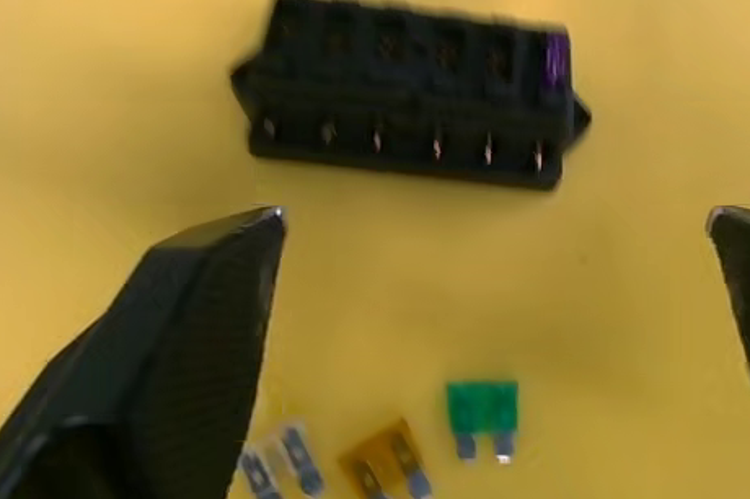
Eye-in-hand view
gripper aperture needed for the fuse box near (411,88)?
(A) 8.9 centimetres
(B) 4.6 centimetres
B
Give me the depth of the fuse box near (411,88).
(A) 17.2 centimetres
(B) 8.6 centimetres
A
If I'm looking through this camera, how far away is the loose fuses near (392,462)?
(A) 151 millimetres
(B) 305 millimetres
A
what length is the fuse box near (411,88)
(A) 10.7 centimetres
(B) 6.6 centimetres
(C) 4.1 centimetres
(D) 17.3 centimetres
A
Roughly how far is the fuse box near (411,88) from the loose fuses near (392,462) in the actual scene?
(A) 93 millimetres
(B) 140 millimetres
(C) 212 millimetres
A
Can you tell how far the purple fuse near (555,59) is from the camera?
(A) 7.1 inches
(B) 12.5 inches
A
